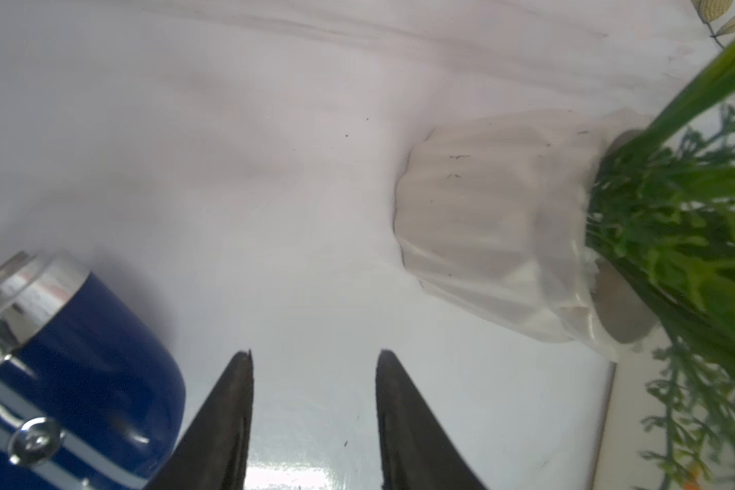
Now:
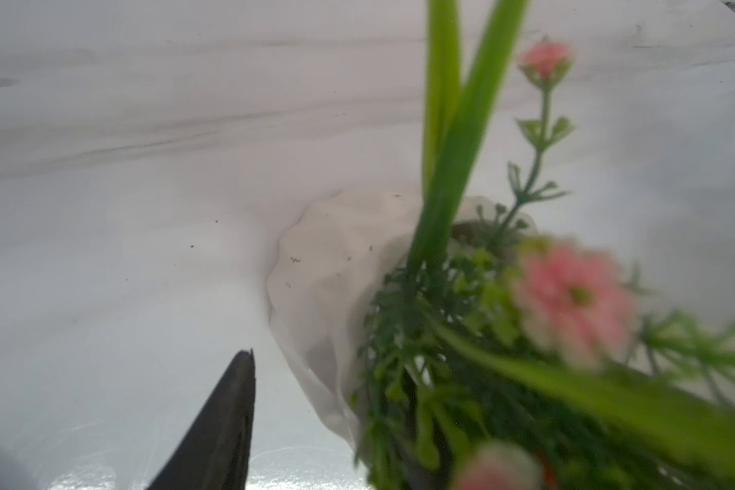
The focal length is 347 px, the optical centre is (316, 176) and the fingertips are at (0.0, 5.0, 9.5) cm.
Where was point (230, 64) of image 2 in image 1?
out of view
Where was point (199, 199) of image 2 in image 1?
[357, 94]
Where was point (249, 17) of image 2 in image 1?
out of view
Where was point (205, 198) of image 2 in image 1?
[361, 95]
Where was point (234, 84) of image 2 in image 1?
out of view
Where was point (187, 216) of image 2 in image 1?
[346, 107]
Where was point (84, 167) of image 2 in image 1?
[274, 32]
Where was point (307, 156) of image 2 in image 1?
[441, 84]
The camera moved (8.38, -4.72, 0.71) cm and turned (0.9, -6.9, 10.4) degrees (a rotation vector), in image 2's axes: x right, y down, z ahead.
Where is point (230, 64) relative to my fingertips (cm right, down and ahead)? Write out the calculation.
In image 1: out of view, so can't triangulate
Depth by eye ~ 16.2 cm
Right of the camera ~ -4.0 cm
Down from the camera ~ -4.9 cm
From the fingertips = (right, down, depth) - fingertips = (-4.0, -4.9, 16.2) - (0.0, 5.0, 9.5) = (-4.0, -9.9, 6.7) cm
Between the fingers? no
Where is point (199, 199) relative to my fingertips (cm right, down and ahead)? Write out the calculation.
In image 1: (357, 94)
Lens distortion: small
With the camera's turn undone = (357, 94) rotated by (-0.9, 6.9, -10.4) degrees = (384, 88)
Shift in x = 384 - 199 = 185 px
Pixels from centre = 384 - 316 = 68 px
Depth = (focal length * move right - pixels from centre * move ahead) / shift = (347 * 8.38 - 68 * 0.71) / 185 = (2907.86 - 48.28) / 185 = 2859.58 / 185 = 15.5 cm
Right of the camera = (x - centre x) * depth / focal length = (199 - 316) * 15.5 / 347 = -5.2 cm
Down from the camera = (y - centre y) * depth / focal length = (199 - 176) * 15.5 / 347 = 1.0 cm
From the fingertips = (right, down, depth) - fingertips = (-5.2, 1.0, 15.5) - (0.0, 5.0, 9.5) = (-5.2, -4.0, 6.0) cm
Between the fingers? no
